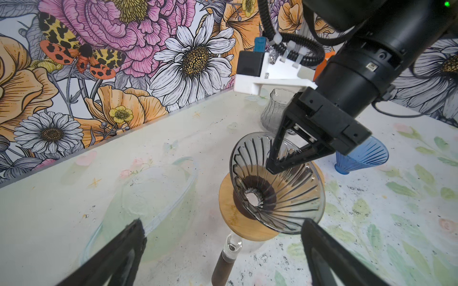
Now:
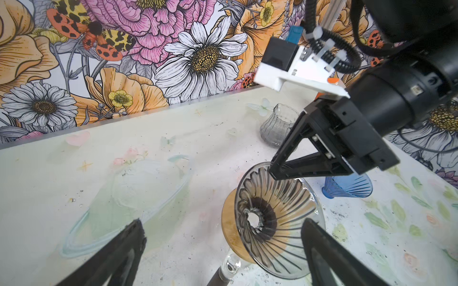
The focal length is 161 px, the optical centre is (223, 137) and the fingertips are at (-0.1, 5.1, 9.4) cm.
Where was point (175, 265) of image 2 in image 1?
[190, 264]
